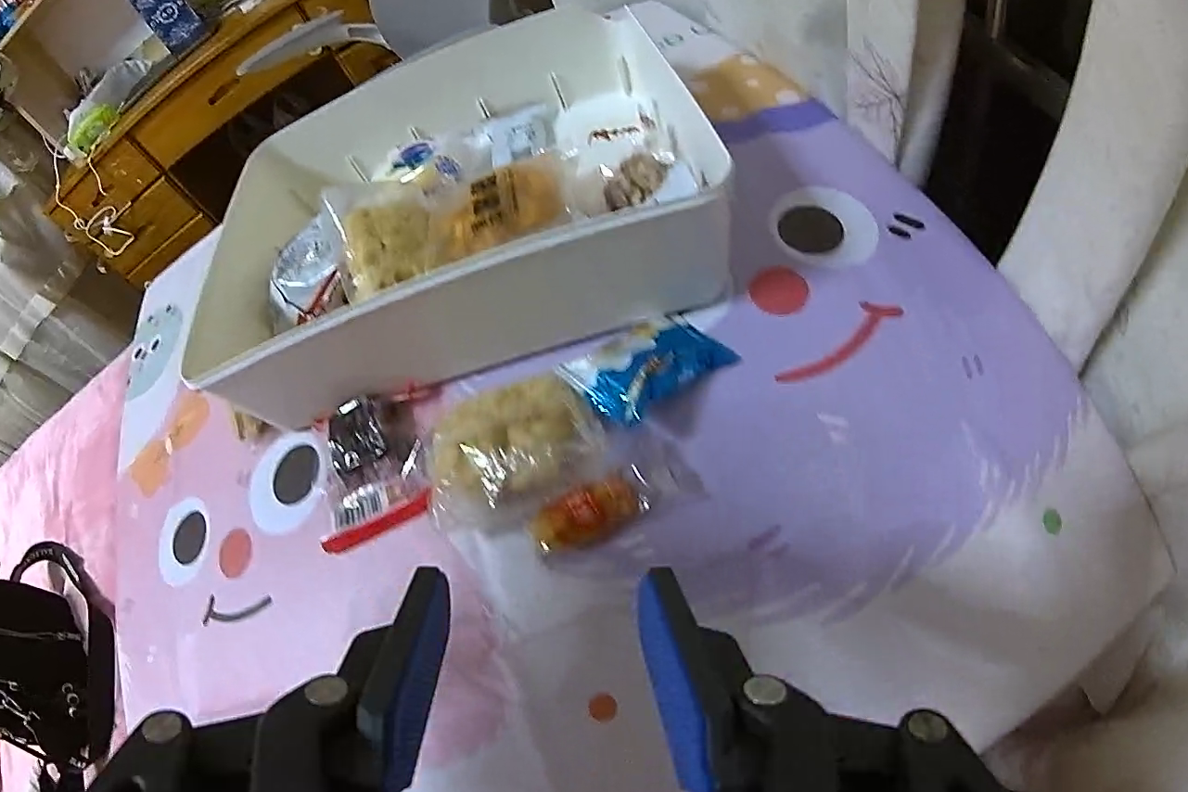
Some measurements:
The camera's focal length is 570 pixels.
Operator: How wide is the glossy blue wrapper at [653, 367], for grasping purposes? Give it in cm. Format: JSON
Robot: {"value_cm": 3.6}
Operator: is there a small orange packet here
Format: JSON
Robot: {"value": true}
